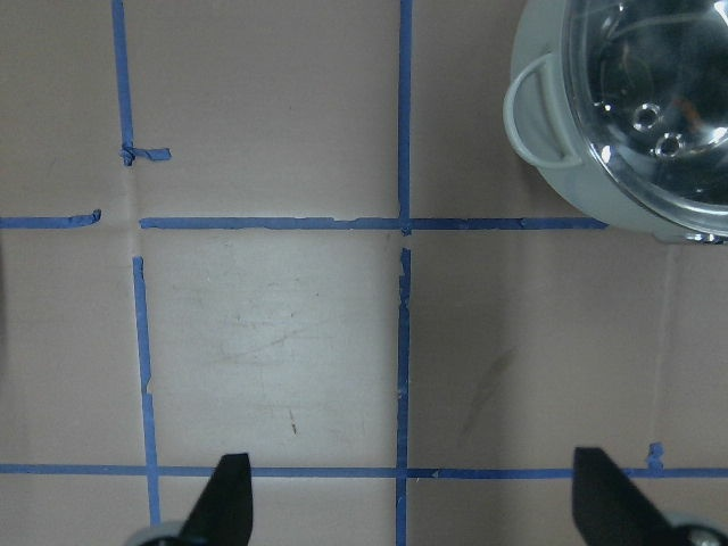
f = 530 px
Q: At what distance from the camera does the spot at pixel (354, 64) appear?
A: Around 44.1 cm.
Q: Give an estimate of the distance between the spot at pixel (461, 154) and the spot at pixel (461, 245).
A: Roughly 7.9 cm in a straight line.
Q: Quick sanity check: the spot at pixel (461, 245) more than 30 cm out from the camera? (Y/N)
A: Y
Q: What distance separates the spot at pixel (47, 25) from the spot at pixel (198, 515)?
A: About 47.8 cm, straight-line.
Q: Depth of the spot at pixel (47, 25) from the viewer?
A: Roughly 43.9 cm.
